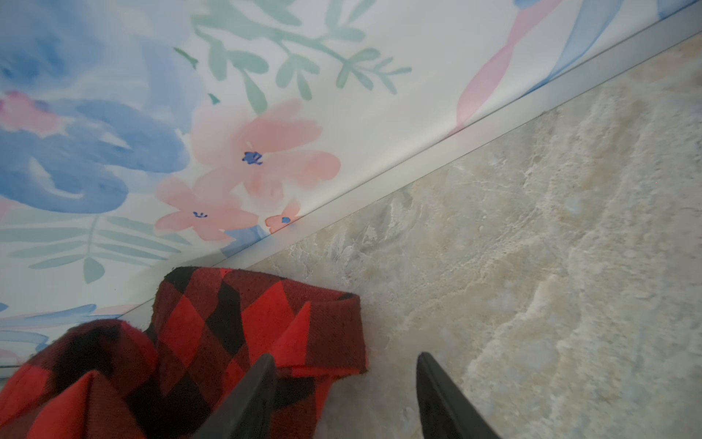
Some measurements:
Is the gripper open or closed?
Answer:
The gripper is open, with a gap between its two fingers.
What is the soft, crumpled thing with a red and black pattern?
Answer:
A checkered cloth
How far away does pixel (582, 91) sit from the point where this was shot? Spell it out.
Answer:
six inches
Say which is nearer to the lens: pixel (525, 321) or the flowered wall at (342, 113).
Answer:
pixel (525, 321)
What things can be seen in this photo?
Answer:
A red and black checkered cloth, a mottled grey-beige surface, a white panel with painted flowers and leaves, and two dark gripper fingers are in view.
